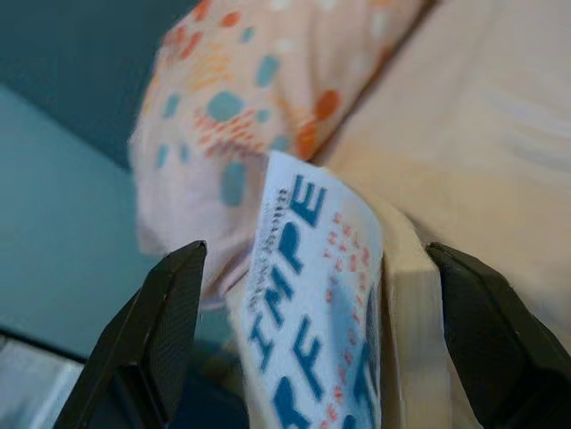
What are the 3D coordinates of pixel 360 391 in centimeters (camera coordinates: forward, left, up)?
(9.6, -2.0, -4.9)

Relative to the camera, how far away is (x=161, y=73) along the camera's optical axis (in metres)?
0.407

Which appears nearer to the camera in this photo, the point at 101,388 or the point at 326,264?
the point at 101,388

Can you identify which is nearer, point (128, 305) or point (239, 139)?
point (128, 305)

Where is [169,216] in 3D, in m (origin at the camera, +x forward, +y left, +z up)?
(0.330, 0.107, -0.006)

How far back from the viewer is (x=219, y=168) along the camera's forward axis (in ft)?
1.031

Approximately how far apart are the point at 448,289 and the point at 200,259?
6.9cm

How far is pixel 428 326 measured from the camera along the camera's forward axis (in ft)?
0.308

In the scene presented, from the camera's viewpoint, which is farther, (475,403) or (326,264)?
(326,264)

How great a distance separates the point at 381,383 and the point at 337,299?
26 millimetres

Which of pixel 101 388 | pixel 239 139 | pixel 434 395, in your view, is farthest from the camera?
pixel 239 139

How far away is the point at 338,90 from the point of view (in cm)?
33.0

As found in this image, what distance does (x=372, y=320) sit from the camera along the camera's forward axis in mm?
95

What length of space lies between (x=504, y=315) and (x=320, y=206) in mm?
67

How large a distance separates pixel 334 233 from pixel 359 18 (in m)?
0.275

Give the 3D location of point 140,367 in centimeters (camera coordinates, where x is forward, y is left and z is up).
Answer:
(6.6, 2.7, -2.9)

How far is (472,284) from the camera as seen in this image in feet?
0.282

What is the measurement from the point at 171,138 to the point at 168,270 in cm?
26.9

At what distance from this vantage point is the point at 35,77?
502 millimetres

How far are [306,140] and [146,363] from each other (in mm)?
283

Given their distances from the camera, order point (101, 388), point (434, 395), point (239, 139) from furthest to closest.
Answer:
point (239, 139), point (434, 395), point (101, 388)

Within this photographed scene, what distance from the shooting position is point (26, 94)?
505 mm

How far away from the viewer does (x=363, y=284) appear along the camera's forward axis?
3.97 inches
